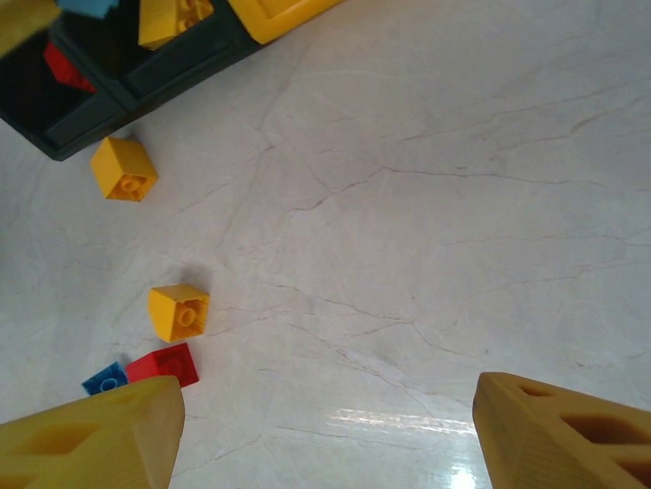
[request] Depth check: which is nearer the camera, point <98, 270> or point <634, 49>?
Options: point <98, 270> | point <634, 49>
[reply] point <634, 49>
[request] Where along the depth axis is the table @ <427, 204>, counting from the camera?
Options: 21.2 cm | 11.8 cm | 6.5 cm | 38.2 cm
[reply] 21.2 cm
[request] So how far away from us is point <506, 445> in this picture?
Options: 7.9 cm | 18.4 cm | 12.1 cm
[reply] 7.9 cm
[request] Work out how far point <432, 79> is from the camera's viewpoint.
Options: 10.3 cm | 20.9 cm | 5.0 cm
[reply] 20.9 cm
[request] How much further away from here is point <43, 147> than point <183, 83>?
Options: 7.8 cm | 15.9 cm | 66.2 cm | 32.5 cm
[reply] 7.8 cm
[request] What's the depth to point <317, 191>?
Options: 41.0 cm | 24.7 cm
[reply] 24.7 cm
